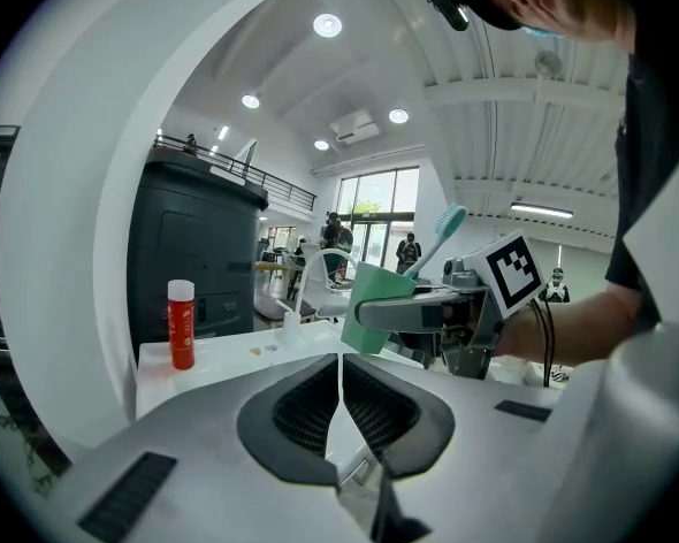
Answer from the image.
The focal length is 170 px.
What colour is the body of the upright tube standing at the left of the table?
Red
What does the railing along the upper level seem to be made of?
Dark metal
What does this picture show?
A wide-angle view from a gripper shows another gripper holding a green cup with a toothbrush over a white table, with a person at the right and a bright, high-ceilinged room behind.
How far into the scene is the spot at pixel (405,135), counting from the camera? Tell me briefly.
Roughly 417.2 cm from the viewpoint.
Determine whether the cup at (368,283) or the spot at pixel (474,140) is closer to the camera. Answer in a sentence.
It's the cup at (368,283).
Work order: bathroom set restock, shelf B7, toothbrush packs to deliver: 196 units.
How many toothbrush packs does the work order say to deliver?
The work order says to deliver 196 units.
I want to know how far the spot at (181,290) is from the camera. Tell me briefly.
29.0 cm.
